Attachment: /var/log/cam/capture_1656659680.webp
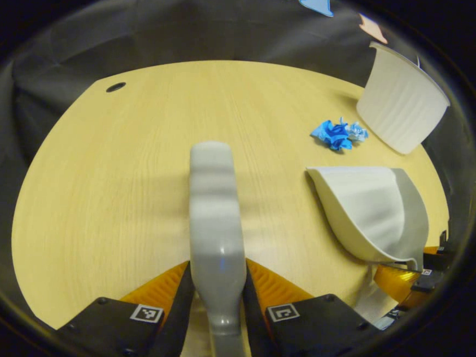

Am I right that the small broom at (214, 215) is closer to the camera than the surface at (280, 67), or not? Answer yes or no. yes
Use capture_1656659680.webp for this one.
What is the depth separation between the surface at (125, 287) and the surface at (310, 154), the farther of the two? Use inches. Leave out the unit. 5
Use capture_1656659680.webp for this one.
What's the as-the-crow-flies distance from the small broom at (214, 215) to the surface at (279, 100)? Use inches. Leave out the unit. 12
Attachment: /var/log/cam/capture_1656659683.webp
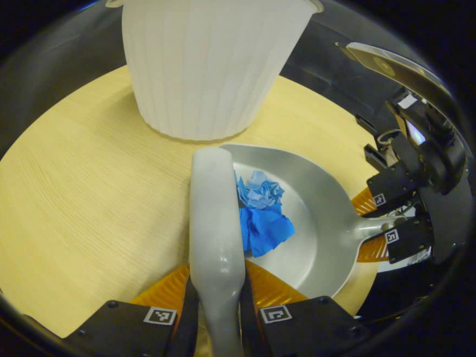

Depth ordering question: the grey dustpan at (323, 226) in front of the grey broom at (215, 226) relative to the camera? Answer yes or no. no
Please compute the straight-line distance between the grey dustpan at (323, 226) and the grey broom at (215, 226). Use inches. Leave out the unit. 7
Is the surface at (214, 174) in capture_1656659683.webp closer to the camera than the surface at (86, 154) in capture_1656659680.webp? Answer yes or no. yes
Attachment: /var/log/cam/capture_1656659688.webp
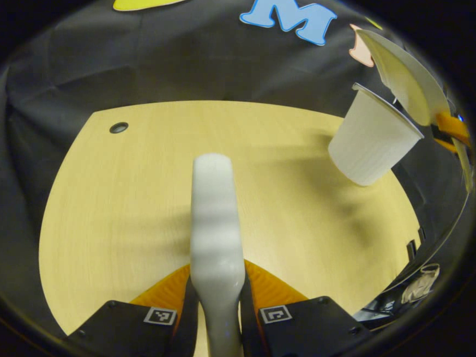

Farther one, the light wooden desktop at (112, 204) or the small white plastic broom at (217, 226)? light wooden desktop
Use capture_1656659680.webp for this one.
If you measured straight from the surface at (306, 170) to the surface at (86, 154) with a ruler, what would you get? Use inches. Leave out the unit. 12
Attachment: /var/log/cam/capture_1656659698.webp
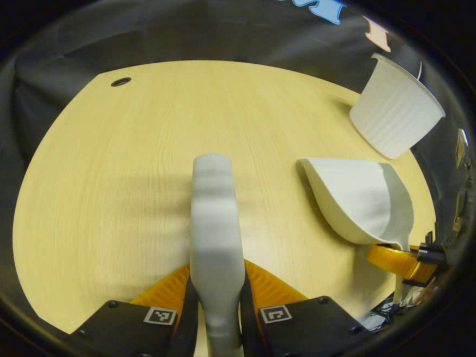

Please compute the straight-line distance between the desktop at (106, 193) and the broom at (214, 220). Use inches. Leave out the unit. 6
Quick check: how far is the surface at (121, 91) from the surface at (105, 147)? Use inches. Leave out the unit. 8
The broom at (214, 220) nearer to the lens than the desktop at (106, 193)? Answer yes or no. yes
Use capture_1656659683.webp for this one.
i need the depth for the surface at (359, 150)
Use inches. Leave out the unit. 15
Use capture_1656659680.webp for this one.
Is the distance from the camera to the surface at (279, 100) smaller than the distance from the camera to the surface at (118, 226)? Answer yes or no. no
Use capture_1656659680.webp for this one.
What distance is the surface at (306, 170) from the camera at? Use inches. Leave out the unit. 9
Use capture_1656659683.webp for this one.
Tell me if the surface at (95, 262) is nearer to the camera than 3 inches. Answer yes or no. no
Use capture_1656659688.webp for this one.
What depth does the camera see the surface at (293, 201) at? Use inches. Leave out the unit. 13
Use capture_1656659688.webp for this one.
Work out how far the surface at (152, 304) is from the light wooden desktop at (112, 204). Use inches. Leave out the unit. 10
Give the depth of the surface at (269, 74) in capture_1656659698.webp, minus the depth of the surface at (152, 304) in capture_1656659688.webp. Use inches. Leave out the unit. 15
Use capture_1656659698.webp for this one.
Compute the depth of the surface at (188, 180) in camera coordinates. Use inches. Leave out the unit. 8
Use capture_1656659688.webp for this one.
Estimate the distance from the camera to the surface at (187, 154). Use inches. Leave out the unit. 14
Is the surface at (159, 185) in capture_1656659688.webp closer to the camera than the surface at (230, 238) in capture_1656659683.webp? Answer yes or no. no
